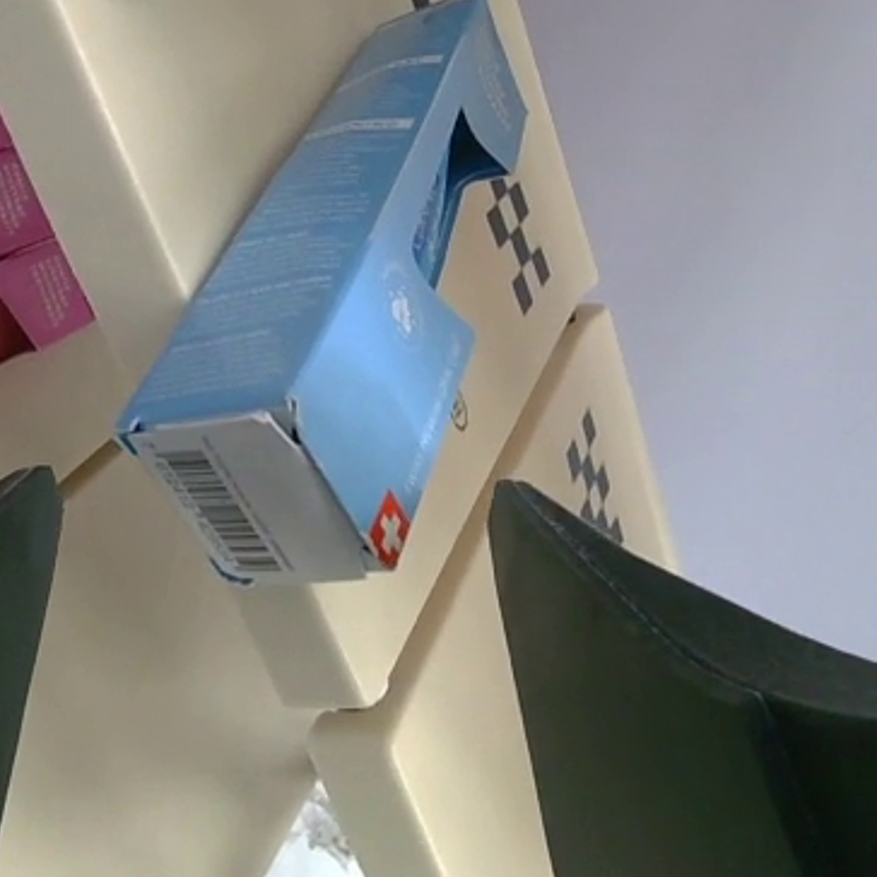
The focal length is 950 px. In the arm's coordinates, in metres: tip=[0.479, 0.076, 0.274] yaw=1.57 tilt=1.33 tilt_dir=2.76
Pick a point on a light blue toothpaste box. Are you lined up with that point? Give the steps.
Light blue toothpaste box: pixel (287, 415)
Where the gripper would land, going straight down: (267, 503)
Offset right in the picture ≈ -0.017 m (measured in the arm's xy plane; from this camera angle, the point appears right of the landing spot)
Offset up in the picture ≈ 0.010 m
Picture right, in the arm's axes = (cos(yaw), sin(yaw)) = (cos(1.57), sin(1.57)) = (0.001, 1.000)
Picture up, in the arm's axes = (-sin(yaw), cos(yaw)) = (-1.000, 0.001)
Move = offset right × picture right + offset up × picture up = -0.017 × (0.001, 1.000) + 0.010 × (-1.000, 0.001) = (-0.010, -0.017) m
Goal = tip + move = (0.479, 0.076) + (-0.010, -0.017) = (0.469, 0.059) m
Length of the move = √((-0.010)² + (-0.017)²) = 0.01972 m
Lined up (within 0.02 m)? 0.01972 < 0.02, so yes
